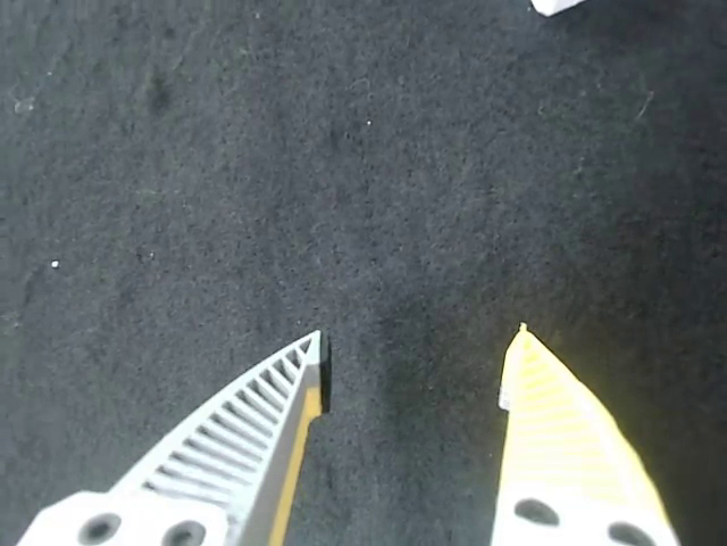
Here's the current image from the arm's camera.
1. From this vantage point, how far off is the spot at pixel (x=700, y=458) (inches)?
about 4.8 inches
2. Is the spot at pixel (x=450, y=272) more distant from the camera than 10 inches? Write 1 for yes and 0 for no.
0
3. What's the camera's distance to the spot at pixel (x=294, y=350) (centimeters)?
about 11.4 centimeters
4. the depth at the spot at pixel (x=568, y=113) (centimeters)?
about 13.1 centimeters
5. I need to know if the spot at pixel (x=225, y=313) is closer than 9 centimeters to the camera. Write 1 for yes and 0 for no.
0
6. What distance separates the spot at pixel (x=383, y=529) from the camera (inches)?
about 5.5 inches
